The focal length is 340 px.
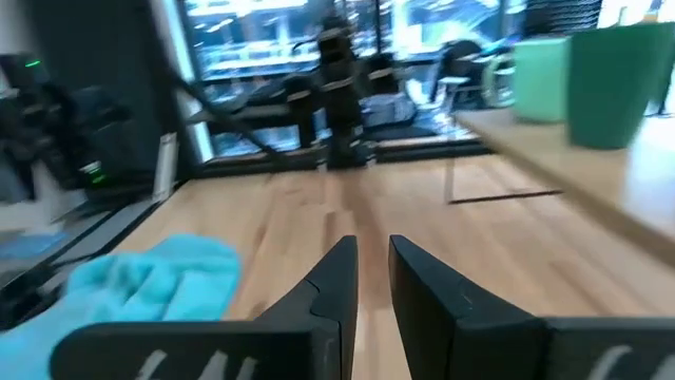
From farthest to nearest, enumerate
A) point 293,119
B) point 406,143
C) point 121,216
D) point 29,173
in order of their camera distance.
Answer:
point 29,173
point 293,119
point 406,143
point 121,216

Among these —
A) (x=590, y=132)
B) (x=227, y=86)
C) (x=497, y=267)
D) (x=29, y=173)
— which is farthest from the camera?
(x=227, y=86)

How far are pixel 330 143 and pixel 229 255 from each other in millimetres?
405

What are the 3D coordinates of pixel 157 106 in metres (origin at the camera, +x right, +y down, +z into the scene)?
(-0.394, -0.181, 0.721)

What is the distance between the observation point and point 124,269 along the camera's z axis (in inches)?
15.44

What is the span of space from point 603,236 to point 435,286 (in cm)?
49.1

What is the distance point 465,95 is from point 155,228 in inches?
134.65

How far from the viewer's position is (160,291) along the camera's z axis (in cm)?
37.1

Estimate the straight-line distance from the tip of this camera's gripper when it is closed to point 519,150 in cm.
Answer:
27.9

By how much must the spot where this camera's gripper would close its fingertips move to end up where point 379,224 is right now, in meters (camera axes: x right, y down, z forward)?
(0.044, 0.031, 0.411)

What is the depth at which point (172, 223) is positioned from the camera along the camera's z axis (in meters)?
0.58

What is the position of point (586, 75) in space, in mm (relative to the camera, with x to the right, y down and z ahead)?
(215, -102, 298)

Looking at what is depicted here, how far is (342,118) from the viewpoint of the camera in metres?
0.73

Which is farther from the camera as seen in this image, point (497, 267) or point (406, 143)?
point (406, 143)

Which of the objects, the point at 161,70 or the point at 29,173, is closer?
the point at 161,70

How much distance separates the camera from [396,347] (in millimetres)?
308

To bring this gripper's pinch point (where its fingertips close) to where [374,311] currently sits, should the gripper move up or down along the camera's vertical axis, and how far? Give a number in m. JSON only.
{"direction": "down", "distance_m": 0.105}

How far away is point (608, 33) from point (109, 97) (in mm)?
842

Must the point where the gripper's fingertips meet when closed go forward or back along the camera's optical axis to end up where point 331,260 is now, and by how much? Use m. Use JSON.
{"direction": "back", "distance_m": 0.024}

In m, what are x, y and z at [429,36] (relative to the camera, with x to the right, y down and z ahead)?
(0.909, -1.628, 3.581)

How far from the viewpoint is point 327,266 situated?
8.1 centimetres

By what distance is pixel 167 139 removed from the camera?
72.8 cm

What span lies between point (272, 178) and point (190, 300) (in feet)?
1.36

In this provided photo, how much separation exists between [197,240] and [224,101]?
980 millimetres

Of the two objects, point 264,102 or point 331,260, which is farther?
point 264,102

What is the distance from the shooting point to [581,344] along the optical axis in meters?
0.04

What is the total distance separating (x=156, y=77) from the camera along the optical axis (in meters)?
0.69
